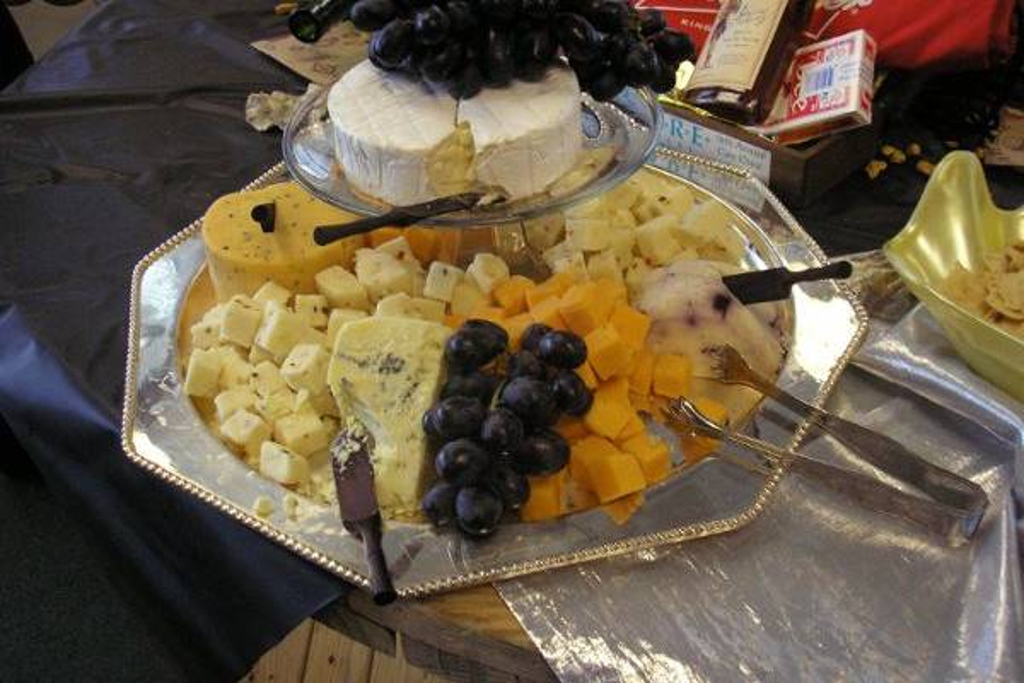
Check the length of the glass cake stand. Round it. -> about 24 cm
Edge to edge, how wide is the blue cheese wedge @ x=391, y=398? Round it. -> about 6 cm
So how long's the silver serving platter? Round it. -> about 42 cm
